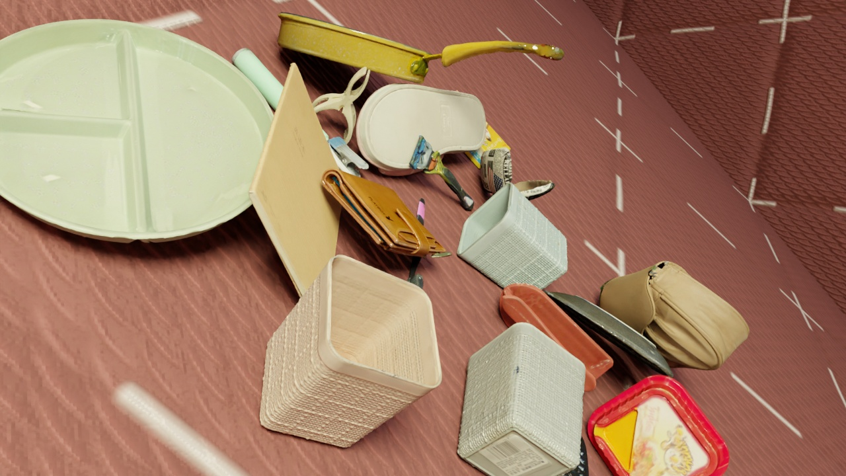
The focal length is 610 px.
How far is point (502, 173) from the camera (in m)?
0.806
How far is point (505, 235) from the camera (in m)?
0.716
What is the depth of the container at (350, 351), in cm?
44.2
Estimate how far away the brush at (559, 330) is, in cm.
69.6
